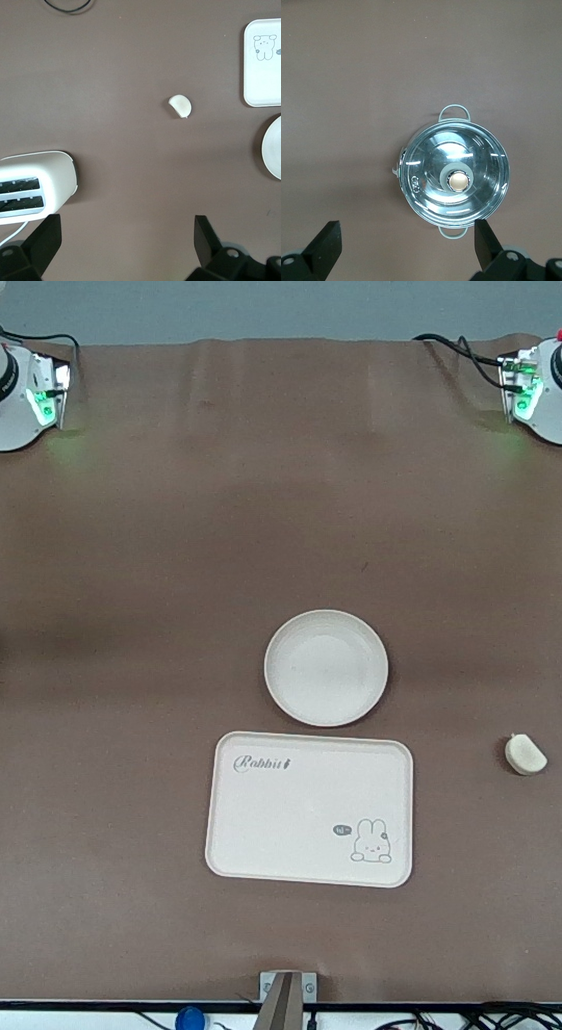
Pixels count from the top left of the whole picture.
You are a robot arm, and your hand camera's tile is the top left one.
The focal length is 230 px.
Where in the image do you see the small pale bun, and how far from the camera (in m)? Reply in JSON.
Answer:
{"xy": [180, 105], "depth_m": 0.596}

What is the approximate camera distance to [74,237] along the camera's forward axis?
0.67m

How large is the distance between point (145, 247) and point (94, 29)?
0.63m

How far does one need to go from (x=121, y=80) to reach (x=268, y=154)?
0.45 metres

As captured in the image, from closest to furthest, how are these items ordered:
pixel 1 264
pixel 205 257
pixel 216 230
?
pixel 1 264 < pixel 205 257 < pixel 216 230

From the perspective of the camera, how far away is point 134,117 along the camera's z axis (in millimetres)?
622

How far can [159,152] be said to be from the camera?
63.3 centimetres

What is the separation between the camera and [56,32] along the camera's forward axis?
59.7 cm

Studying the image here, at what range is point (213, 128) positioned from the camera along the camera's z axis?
623 millimetres

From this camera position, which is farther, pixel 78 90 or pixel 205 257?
pixel 78 90

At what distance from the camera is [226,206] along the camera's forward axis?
0.65m

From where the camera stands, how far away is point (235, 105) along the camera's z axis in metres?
0.61

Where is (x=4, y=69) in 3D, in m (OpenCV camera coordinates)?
(-0.369, -0.190, 0.611)

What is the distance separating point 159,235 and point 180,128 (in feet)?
1.04

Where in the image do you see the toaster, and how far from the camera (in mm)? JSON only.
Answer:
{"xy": [14, 187], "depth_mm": 511}

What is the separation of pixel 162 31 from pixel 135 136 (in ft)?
0.94

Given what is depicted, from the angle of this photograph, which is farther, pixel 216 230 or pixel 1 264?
pixel 216 230

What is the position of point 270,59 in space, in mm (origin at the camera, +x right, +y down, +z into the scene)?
(343, -214, 595)

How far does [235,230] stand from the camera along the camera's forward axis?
0.66 meters
